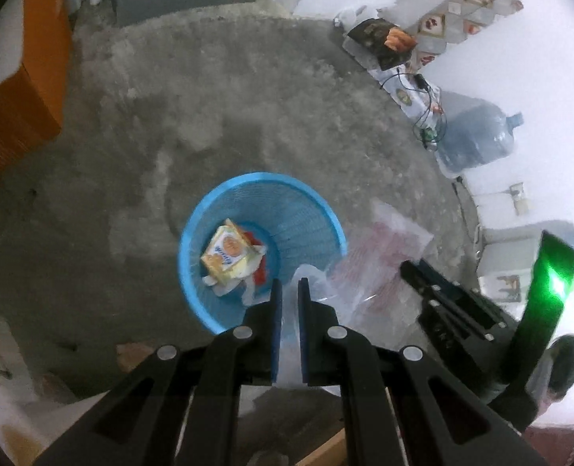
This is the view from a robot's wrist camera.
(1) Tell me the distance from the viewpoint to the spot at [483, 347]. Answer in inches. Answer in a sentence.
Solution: The spot at [483, 347] has a depth from the camera of 3.9 in.
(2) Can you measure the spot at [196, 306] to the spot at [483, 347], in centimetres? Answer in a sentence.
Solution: distance from the spot at [196, 306] to the spot at [483, 347] is roughly 29.8 cm
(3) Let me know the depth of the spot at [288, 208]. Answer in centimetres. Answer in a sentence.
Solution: From where the picture was taken, the spot at [288, 208] is about 42.3 cm away.
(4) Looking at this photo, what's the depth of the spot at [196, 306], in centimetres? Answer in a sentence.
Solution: From where the picture was taken, the spot at [196, 306] is about 28.4 cm away.
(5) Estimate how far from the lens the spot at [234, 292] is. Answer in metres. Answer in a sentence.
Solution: The distance between the lens and the spot at [234, 292] is 0.482 m.
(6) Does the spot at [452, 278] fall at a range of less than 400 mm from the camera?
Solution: no
